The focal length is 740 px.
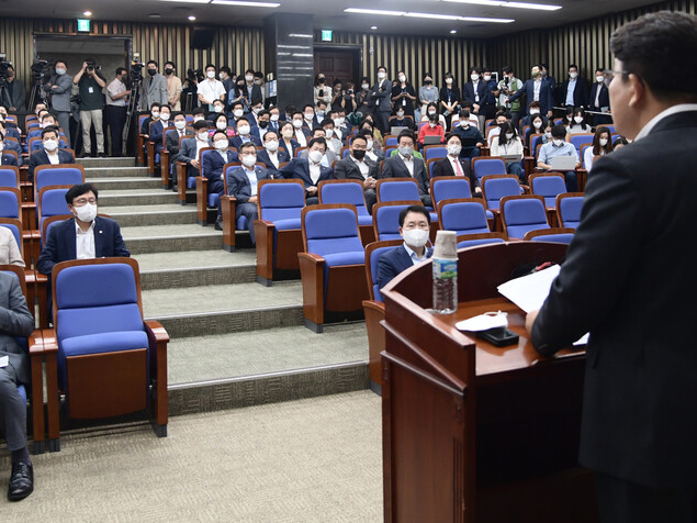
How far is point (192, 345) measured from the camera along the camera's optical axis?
3.85 m

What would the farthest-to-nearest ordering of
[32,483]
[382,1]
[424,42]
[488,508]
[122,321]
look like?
[424,42] → [382,1] → [122,321] → [32,483] → [488,508]

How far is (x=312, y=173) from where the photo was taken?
20.7 feet

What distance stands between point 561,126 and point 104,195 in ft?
14.7

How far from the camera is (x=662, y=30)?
1113mm

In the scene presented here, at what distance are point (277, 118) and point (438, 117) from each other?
7.48 ft

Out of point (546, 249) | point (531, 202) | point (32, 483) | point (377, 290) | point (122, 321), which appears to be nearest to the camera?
point (546, 249)

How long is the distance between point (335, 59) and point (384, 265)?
1088 centimetres

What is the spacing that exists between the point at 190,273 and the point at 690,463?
4.00 metres

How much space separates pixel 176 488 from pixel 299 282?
2.60 metres

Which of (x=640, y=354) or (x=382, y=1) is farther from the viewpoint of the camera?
(x=382, y=1)

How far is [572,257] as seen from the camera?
1.13m

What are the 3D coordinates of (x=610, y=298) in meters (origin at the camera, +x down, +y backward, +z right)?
(0.05, -1.10, 0.37)

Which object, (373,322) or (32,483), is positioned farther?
(373,322)

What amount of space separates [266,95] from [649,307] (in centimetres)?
1108

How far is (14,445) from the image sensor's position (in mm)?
2509

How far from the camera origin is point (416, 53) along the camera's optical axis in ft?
46.1

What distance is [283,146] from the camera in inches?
295

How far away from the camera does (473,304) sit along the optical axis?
1.65 metres

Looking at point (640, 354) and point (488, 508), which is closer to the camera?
point (640, 354)

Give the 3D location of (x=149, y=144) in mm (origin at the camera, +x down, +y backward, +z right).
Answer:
(-1293, -8047, -2194)

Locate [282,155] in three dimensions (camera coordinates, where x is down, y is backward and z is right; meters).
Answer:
(-1.02, -7.15, -0.64)

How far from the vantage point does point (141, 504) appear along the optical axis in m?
2.36
